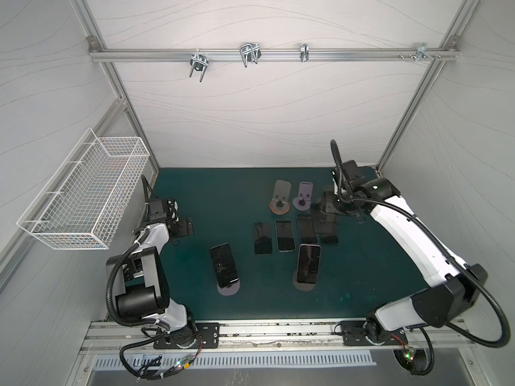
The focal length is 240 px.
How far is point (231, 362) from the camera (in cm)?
71.0
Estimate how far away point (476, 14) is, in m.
0.734
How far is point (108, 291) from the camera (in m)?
0.414
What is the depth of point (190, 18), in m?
0.766
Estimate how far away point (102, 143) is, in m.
0.791
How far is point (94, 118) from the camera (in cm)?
81.5
